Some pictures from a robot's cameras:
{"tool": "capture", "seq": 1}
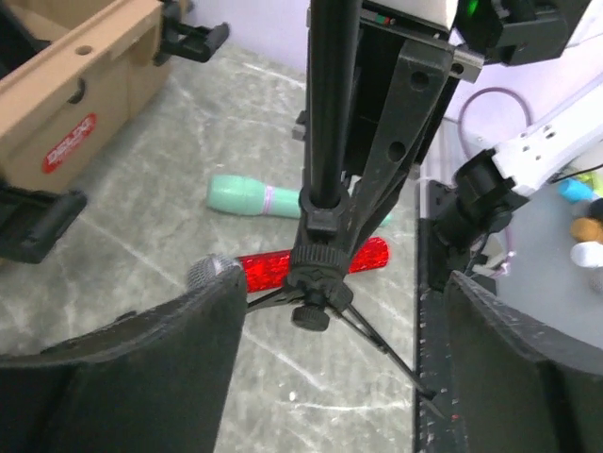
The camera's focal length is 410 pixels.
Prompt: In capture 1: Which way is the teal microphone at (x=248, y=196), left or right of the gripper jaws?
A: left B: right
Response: A

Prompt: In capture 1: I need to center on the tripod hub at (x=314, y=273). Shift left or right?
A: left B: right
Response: A

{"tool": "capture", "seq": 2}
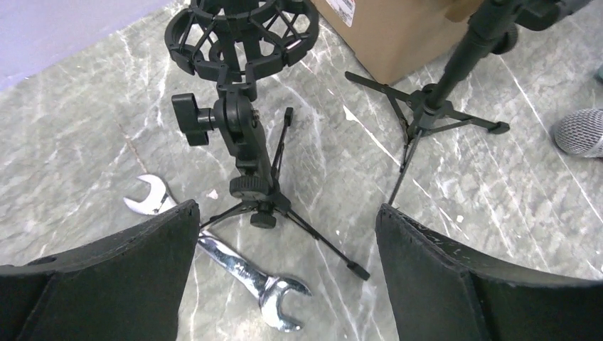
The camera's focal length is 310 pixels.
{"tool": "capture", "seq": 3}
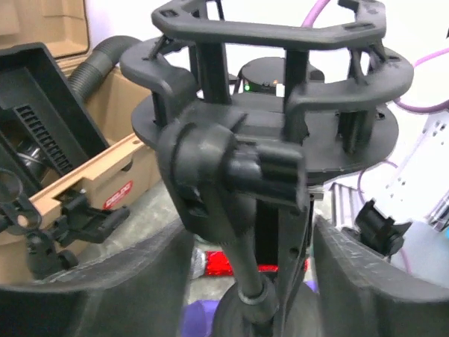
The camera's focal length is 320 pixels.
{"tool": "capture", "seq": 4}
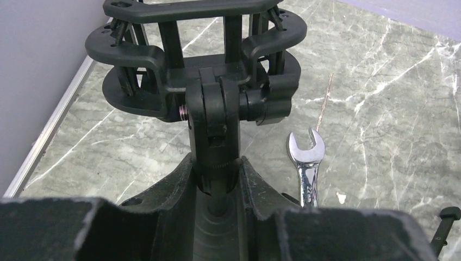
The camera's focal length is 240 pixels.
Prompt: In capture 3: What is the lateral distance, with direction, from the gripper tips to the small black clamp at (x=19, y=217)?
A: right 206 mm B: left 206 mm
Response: B

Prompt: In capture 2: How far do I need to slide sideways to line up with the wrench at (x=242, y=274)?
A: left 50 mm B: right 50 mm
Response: A

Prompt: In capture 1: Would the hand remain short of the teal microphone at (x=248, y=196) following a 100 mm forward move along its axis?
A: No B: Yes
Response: B

